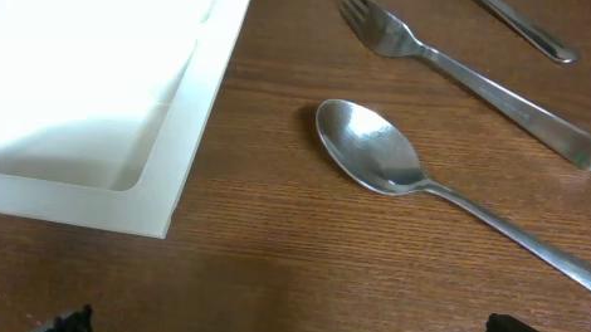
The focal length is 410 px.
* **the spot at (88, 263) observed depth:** 195 millimeters
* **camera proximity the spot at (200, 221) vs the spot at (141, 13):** The spot at (200, 221)
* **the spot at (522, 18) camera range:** 291 millimeters
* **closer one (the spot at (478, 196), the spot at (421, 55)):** The spot at (478, 196)
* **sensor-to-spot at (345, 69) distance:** 267 millimeters
